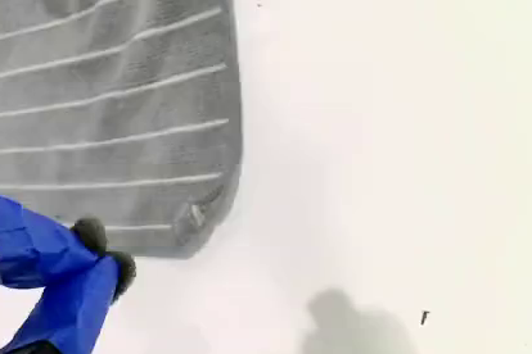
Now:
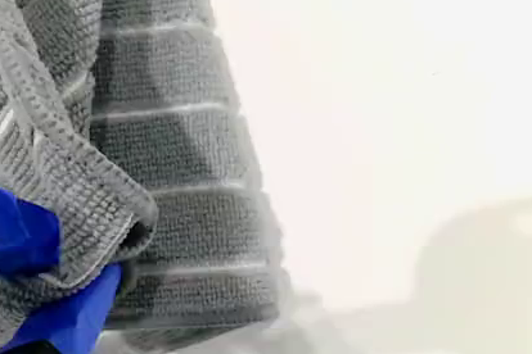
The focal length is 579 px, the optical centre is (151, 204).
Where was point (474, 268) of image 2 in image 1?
out of view
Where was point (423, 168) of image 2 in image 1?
out of view
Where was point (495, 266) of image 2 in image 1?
out of view
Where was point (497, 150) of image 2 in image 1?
out of view
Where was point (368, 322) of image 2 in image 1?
out of view
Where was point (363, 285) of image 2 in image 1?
out of view
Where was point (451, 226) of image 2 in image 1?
out of view
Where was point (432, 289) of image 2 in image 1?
out of view
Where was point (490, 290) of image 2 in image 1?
out of view
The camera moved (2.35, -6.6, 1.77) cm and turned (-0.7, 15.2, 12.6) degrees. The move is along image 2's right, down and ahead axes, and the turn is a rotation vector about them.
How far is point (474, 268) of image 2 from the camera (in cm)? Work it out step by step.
In image 1: out of view, so can't triangulate
Depth by eye: about 16.2 cm
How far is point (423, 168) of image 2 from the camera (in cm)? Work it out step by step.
In image 1: out of view, so can't triangulate
Depth by eye: about 16.2 cm
